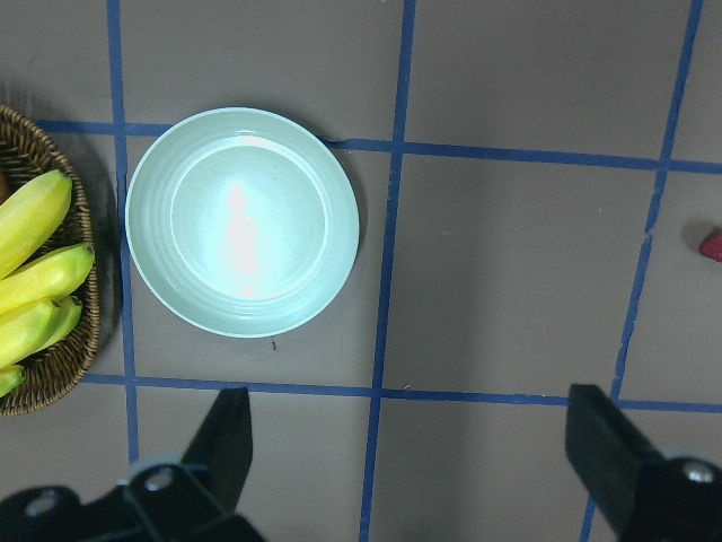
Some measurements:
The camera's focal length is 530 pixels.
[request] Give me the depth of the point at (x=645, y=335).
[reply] From where the picture was taken, the point at (x=645, y=335) is about 51.2 cm away.
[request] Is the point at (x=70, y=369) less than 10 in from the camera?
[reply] no
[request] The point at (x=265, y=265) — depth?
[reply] Relative to the camera, the point at (x=265, y=265) sits at a depth of 47.4 cm.
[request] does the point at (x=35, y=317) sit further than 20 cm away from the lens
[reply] yes
